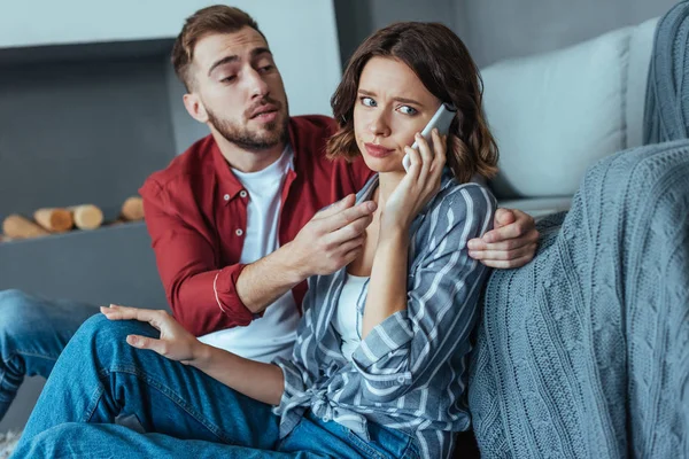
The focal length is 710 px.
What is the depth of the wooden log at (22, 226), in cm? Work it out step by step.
Edges: (3, 234), (48, 232)
Physical span: about 16.4 cm
Span in pixels = sqrt((48 - 3)^2 + (234 - 232)^2) = 45 px
Distance from the camera = focal length * physical span / span in pixels = 710 * 16.4 / 45 = 258.8 cm
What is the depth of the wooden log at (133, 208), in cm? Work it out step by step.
Edges: (132, 196), (132, 221)
Physical span: about 9.8 cm
Span in pixels = 221 - 196 = 25 px
Distance from the camera = focal length * physical span / span in pixels = 710 * 9.8 / 25 = 278.3 cm
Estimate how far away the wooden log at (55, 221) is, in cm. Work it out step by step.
Edges: (34, 219), (73, 219)
Physical span: about 14.2 cm
Span in pixels = 73 - 34 = 39 px
Distance from the camera = focal length * physical span / span in pixels = 710 * 14.2 / 39 = 258.5 cm
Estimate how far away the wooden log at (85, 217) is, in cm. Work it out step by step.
Edges: (72, 217), (103, 217)
Physical span: about 11.4 cm
Span in pixels = 103 - 72 = 31 px
Distance from the camera = focal length * physical span / span in pixels = 710 * 11.4 / 31 = 261.1 cm
